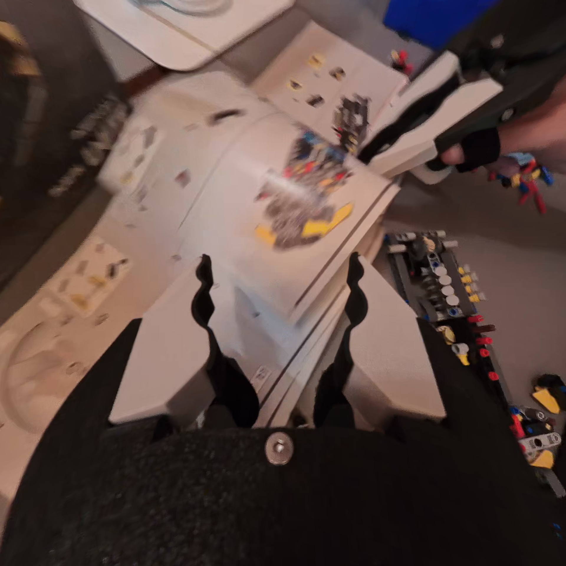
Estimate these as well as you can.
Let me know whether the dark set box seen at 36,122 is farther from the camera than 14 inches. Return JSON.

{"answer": false}

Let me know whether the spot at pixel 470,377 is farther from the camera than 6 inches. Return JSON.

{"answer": false}

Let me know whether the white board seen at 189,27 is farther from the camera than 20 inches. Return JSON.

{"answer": false}

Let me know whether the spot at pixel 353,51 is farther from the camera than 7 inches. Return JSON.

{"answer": true}

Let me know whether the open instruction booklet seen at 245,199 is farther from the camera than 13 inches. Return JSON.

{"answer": false}

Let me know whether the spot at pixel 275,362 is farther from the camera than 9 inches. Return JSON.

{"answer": false}

